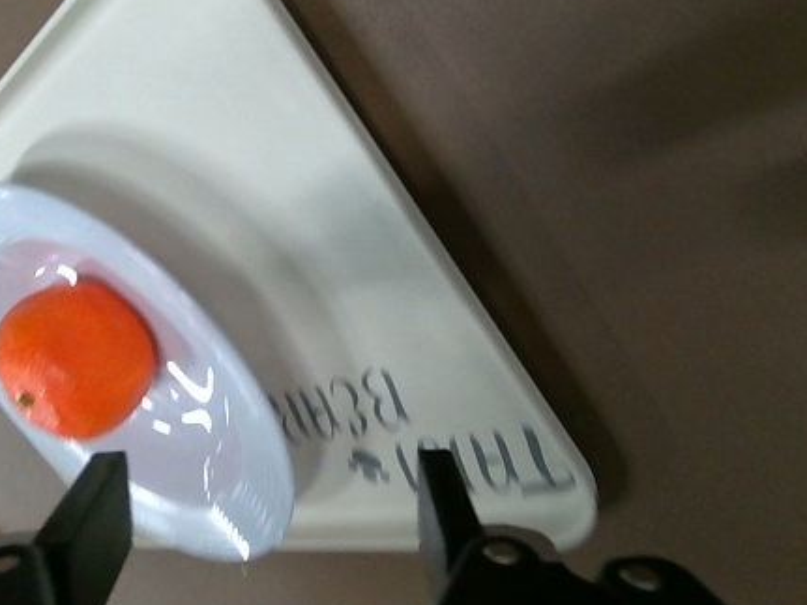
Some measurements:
Operator: how far left-right is the orange at (73,349) relative to the hand
[A] left 9.6 centimeters [B] right 9.6 centimeters
Robot: A
Operator: Camera view: the plate at (193,442) left or right of the gripper?
[A] left [B] right
Robot: A
